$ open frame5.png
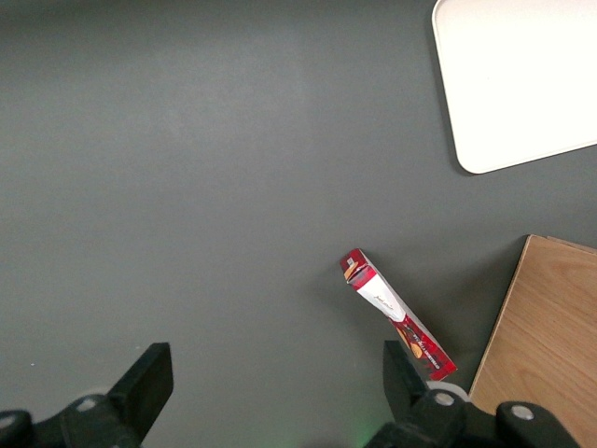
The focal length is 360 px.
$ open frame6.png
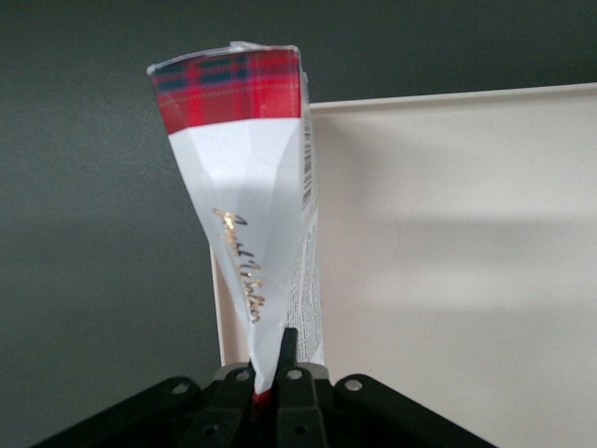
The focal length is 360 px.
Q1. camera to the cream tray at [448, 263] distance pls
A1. 9.2in

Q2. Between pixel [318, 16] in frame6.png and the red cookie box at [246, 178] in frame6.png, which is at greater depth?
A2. pixel [318, 16] in frame6.png

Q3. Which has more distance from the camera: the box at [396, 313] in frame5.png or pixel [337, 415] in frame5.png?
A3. pixel [337, 415] in frame5.png

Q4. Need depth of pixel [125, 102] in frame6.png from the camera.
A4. 9.5in

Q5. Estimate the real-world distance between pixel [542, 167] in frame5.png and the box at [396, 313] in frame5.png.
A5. 12.8in

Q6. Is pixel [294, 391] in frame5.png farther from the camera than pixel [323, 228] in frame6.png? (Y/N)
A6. Y

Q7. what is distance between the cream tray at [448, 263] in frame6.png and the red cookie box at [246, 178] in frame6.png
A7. 6.9in

